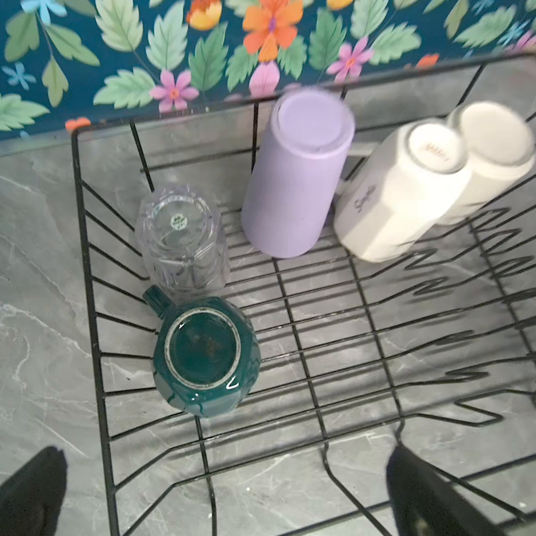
**Question:** Distance from the end of the fingers to the lilac tumbler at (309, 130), please.
**Answer:** 0.202 m.

**Question:** For alignment with the green mug, is a rightward move of the end effector required?
**Answer:** No.

**Question:** Along the direction of approach, how far does the green mug lie ahead of the tips?
**Answer:** 0.087 m.

